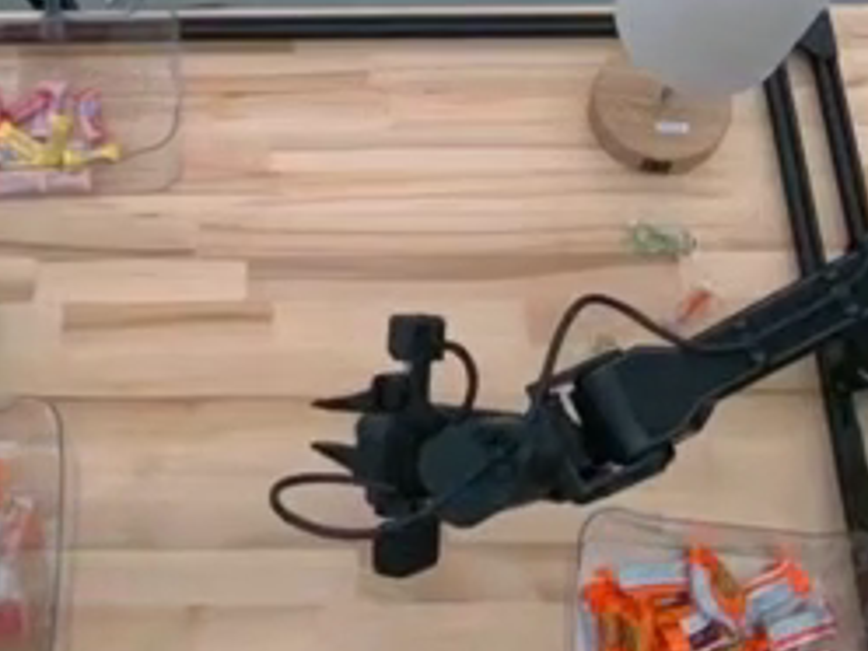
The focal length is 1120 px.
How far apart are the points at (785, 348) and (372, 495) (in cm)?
27.6
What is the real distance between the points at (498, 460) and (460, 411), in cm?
11.5
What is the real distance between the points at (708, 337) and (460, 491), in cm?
18.2
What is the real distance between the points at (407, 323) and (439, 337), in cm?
3.6
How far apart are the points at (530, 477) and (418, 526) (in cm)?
14.2
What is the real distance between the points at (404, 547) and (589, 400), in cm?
17.5
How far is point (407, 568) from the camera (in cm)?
77.9
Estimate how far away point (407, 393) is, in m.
0.800
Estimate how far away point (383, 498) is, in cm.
72.7
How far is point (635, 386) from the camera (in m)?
0.704
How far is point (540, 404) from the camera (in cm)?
71.4
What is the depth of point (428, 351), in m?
0.799
